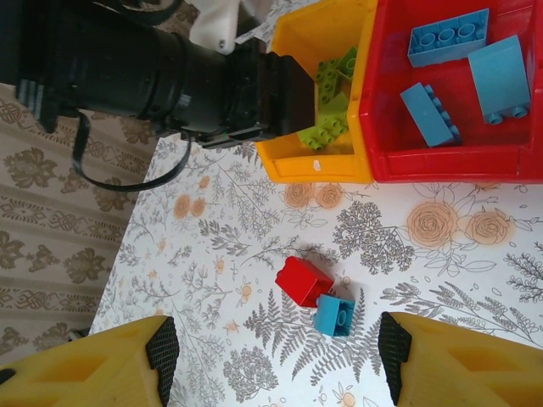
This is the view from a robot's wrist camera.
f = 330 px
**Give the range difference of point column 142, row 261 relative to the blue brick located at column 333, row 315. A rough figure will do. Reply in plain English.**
The extra depth of point column 142, row 261 over the blue brick located at column 333, row 315 is 25 centimetres.

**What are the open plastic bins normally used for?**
Storing or sorting small items

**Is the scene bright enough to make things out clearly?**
Yes, it's well lit

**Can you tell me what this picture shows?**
A robot gripper with yellow fingers is above a floral-patterned surface with a red and a blue toy brick on it, near a yellow bin and a red bin holding more bricks, while another black gripper or arm reaches in from the upper left.

